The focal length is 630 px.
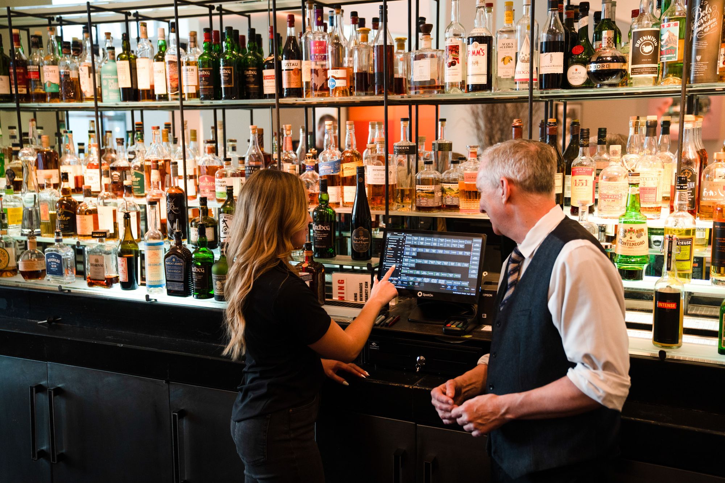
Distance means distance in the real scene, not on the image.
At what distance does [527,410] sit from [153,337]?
1951 millimetres

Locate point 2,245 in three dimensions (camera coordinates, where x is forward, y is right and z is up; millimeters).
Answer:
(3385, -1947, -22)

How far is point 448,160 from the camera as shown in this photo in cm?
269

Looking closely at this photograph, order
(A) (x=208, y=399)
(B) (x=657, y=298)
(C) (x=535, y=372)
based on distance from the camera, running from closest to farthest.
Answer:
1. (C) (x=535, y=372)
2. (B) (x=657, y=298)
3. (A) (x=208, y=399)

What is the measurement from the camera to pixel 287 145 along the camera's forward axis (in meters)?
2.98

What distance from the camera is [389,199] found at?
2641mm

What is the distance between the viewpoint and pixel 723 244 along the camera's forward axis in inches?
76.5

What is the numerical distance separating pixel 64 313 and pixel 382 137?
1.81 metres

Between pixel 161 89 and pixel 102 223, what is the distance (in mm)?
732

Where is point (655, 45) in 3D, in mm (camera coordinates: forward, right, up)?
(2084, 975, 655)

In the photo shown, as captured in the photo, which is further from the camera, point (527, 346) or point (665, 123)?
point (665, 123)

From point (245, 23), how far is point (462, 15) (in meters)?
2.11

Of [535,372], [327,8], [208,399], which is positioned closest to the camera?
[535,372]

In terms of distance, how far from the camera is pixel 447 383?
1790 mm

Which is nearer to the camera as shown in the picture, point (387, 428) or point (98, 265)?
point (387, 428)

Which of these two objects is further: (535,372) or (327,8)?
(327,8)

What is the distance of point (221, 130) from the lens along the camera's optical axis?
346cm

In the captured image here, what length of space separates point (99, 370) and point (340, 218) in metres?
1.49

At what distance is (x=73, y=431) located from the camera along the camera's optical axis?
2.90m

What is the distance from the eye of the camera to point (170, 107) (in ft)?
9.78

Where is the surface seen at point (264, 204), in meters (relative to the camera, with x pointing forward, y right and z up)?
(1.86, -0.29, 0.11)

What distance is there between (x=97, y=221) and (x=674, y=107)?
427 cm

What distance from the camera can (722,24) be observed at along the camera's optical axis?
200 centimetres
